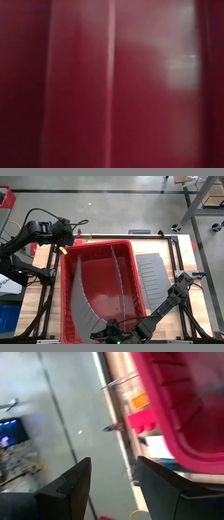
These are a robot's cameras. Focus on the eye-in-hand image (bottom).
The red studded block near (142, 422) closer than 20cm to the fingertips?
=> no
